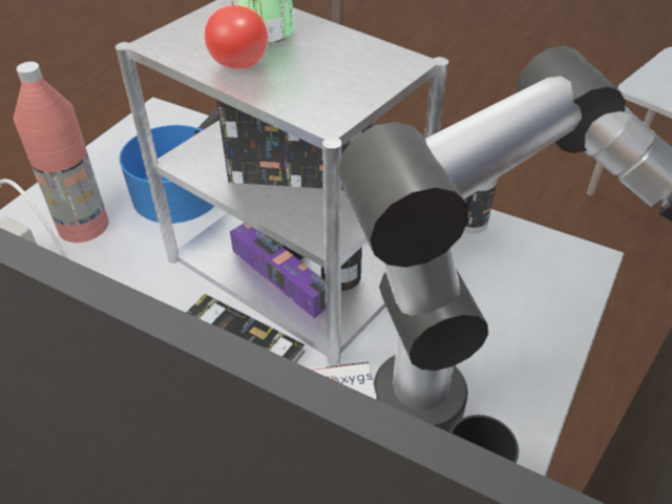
the bottle at (59, 158) depth (from camera)	106.2 centimetres
spatial distance point (218, 372) to point (635, 396)	123.4 centimetres
point (310, 296) farther than point (218, 372) by	68.6 centimetres
the box at (280, 268) depth from viewpoint	105.4 centimetres
real distance the bottle at (59, 158) to the box at (280, 268)	38.3 centimetres
